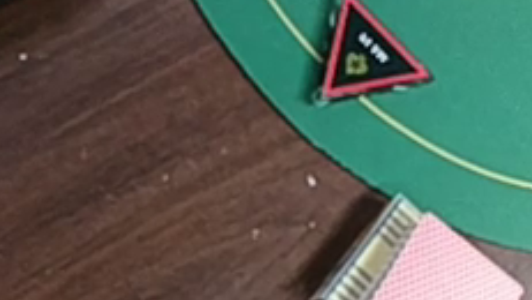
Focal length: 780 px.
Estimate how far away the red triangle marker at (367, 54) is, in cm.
41.3
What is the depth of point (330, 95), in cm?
38.0
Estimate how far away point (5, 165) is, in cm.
34.5
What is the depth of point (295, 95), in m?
0.384
